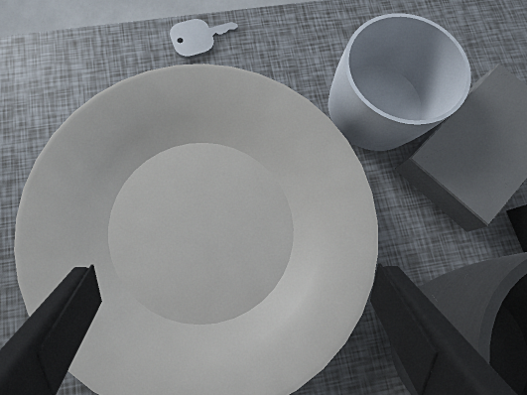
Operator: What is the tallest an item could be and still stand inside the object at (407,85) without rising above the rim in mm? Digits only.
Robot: 37
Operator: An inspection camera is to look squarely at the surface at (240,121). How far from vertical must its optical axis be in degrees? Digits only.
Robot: 29
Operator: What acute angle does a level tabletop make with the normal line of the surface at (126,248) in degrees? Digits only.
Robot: 90
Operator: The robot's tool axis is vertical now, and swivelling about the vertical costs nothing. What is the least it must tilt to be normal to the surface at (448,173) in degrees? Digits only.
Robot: 0
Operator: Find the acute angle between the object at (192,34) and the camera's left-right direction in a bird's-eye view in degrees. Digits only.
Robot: 21
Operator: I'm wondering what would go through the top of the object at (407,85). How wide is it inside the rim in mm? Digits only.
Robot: 64
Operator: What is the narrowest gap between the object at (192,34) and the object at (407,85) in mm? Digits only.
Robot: 74
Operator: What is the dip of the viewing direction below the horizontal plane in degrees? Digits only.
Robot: 72
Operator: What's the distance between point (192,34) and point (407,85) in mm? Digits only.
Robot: 145
